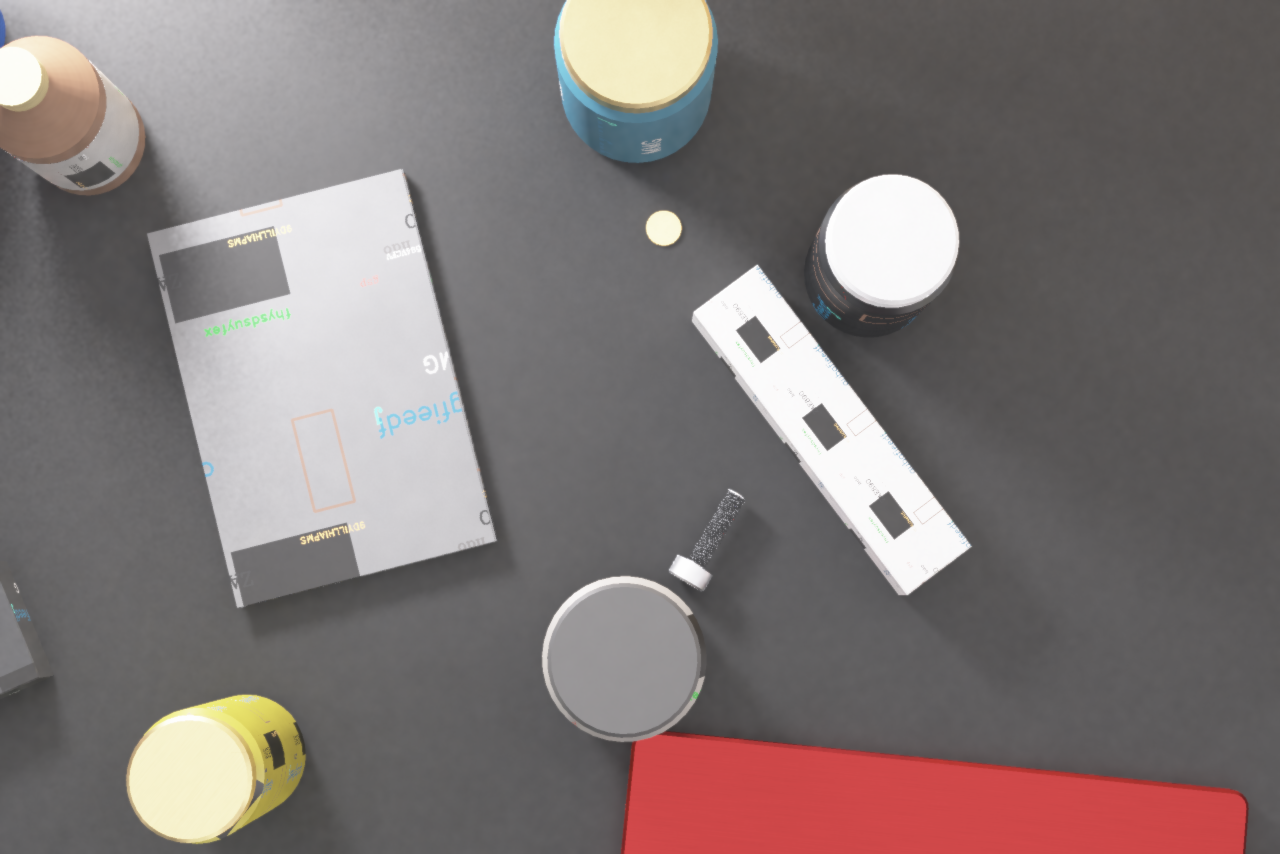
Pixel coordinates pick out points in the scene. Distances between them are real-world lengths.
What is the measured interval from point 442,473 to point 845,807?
0.956ft

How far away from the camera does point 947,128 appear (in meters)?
1.16

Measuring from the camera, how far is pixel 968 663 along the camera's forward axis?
113.0cm

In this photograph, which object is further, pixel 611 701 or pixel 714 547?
pixel 714 547

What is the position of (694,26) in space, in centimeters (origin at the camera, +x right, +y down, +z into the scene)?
(2.8, -20.6, 103.4)

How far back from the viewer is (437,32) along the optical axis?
1159 millimetres

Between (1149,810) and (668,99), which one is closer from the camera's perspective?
(668,99)

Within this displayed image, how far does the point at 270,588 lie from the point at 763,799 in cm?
29.9

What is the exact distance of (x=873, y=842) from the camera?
43.72 inches

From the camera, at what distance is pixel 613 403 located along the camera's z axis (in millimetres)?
1142

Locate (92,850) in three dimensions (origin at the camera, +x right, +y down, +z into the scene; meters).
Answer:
(-0.306, 0.237, 1.121)

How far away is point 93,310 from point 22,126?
0.14 metres

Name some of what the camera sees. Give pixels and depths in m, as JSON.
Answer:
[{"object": "box", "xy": [830, 431], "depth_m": 1.103}, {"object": "jar", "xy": [215, 768], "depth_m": 0.977}]

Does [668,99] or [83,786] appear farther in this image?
[83,786]

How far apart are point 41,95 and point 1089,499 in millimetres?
609

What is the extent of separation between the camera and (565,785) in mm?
1125

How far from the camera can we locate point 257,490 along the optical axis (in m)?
1.12

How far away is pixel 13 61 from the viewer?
1013mm
